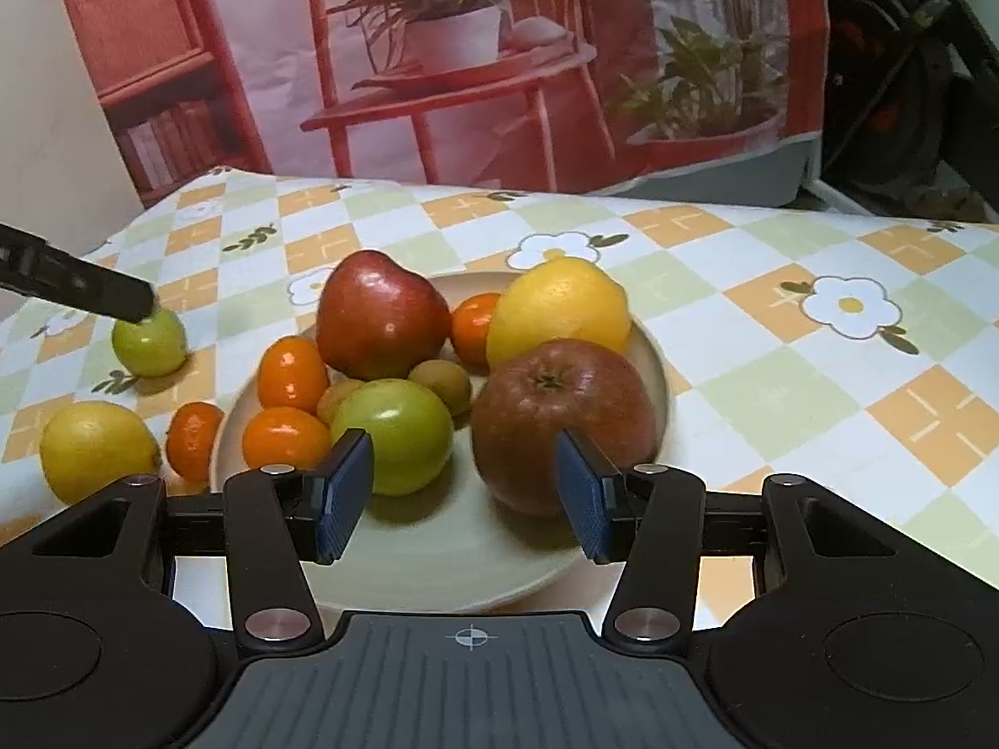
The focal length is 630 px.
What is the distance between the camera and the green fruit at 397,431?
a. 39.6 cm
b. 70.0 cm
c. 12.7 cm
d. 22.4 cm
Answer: d.
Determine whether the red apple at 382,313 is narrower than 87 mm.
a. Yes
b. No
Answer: a.
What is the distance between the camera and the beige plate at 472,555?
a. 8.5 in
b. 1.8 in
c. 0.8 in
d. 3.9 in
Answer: a.
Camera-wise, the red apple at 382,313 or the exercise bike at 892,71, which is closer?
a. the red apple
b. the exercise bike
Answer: a.
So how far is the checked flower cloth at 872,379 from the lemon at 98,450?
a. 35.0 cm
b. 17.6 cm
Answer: a.
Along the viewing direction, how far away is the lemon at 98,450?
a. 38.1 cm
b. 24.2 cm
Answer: b.
